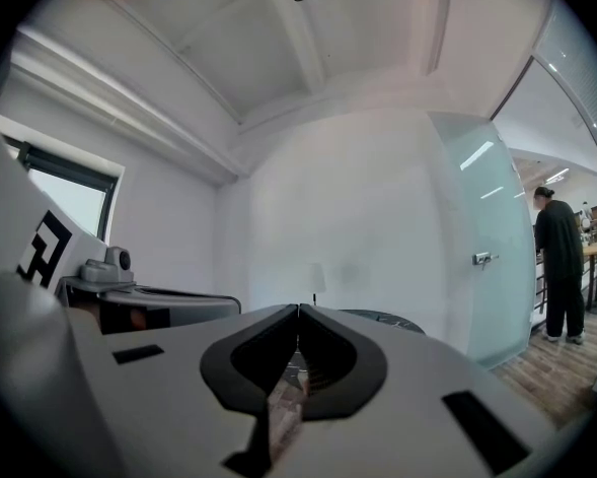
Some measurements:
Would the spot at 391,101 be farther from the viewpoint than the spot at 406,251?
Yes.
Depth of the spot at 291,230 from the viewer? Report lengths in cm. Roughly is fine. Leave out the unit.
132
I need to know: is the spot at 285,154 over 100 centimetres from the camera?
Yes.
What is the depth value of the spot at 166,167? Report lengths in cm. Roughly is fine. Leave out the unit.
116
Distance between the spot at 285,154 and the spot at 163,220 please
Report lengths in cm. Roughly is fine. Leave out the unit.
136
